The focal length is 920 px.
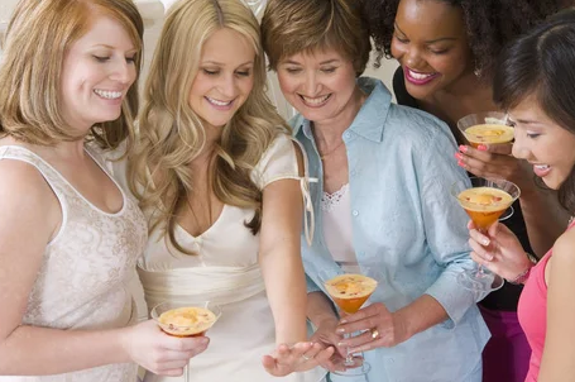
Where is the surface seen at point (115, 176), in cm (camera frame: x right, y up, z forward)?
(-43, 4, 232)

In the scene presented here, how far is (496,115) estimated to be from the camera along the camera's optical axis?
8.01 feet

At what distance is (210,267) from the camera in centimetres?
234

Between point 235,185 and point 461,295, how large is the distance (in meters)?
0.66

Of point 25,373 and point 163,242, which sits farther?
point 163,242

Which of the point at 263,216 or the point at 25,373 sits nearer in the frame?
the point at 25,373

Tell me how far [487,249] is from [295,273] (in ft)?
1.58

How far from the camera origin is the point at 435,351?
2.49 metres

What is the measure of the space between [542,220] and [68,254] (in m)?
1.24

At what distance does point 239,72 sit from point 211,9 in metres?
0.17

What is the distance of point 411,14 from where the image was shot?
234cm

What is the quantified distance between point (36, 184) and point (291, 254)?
0.68m

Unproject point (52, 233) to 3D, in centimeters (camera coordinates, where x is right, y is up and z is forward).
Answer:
(-49, -9, 195)

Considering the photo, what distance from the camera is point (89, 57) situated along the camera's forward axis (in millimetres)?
2006

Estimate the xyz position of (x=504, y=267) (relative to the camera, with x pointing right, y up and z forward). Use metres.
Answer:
(0.54, -0.19, 2.29)

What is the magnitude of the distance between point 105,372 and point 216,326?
0.36m

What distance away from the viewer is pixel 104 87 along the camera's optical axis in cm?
205

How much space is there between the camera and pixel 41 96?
1.97 meters

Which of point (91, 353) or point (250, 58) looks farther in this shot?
point (250, 58)

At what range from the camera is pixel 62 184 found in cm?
198

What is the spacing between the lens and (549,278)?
5.94 ft
